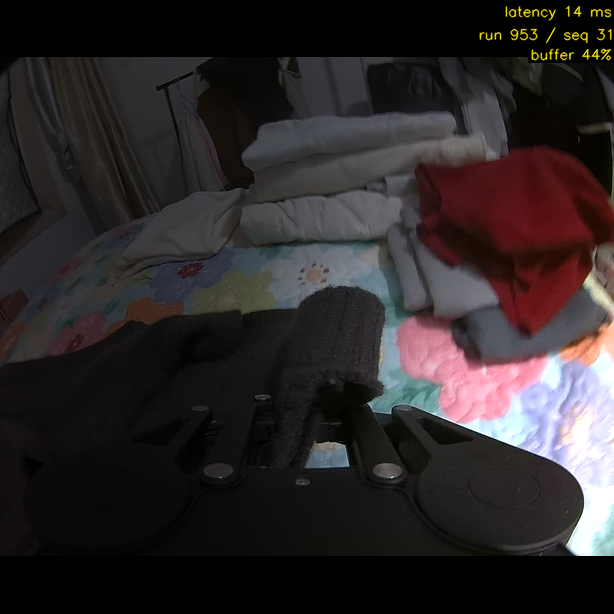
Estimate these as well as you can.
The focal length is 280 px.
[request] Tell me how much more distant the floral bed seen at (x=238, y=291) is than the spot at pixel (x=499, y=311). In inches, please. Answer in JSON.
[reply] {"result_in": 5.6}
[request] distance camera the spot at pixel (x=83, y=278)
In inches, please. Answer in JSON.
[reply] {"result_in": 23.7}
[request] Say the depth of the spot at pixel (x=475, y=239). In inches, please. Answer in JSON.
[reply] {"result_in": 10.2}
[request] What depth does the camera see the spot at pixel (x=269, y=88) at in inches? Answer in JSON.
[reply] {"result_in": 31.2}
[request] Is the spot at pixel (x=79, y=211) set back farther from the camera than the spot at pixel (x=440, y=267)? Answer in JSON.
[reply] {"result": true}
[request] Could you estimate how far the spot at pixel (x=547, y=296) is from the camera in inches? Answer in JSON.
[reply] {"result_in": 8.5}
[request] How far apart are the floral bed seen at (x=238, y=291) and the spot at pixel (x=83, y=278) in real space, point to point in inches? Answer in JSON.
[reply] {"result_in": 21.8}
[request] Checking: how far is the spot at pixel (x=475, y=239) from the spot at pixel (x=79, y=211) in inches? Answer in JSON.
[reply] {"result_in": 69.8}
